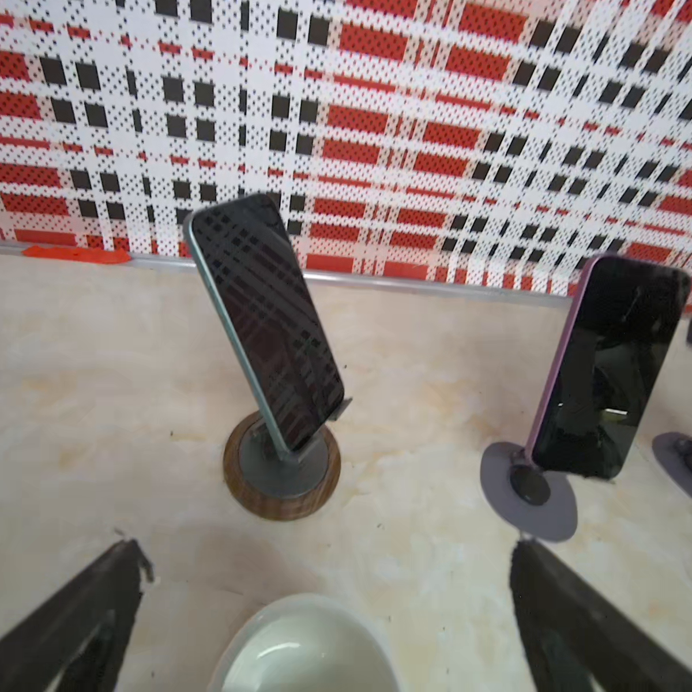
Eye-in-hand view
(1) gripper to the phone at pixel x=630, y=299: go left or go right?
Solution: Right, as far as I can tell.
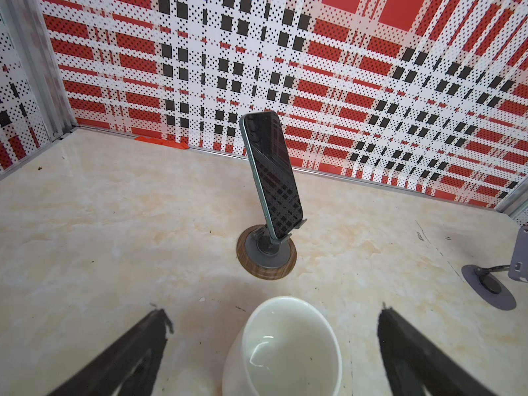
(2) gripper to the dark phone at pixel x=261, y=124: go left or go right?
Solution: Left, as far as I can tell.
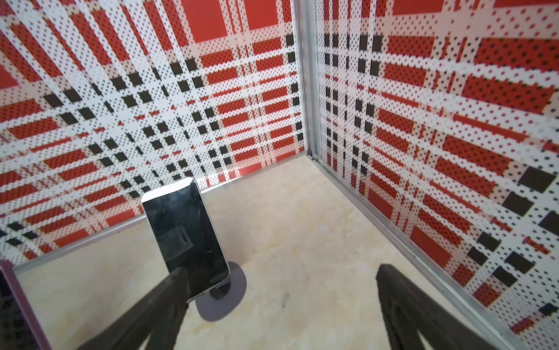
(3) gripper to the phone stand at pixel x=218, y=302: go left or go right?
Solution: Left, as far as I can tell.
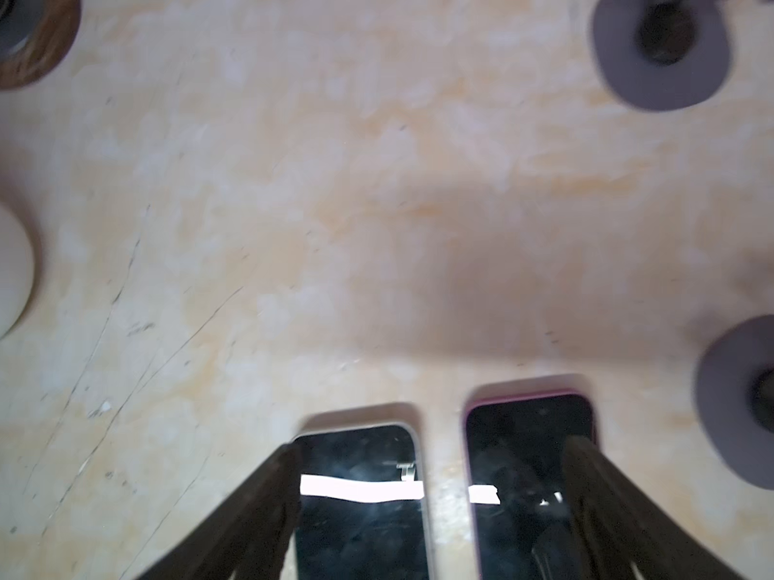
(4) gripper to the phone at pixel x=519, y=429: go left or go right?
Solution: Right, as far as I can tell.
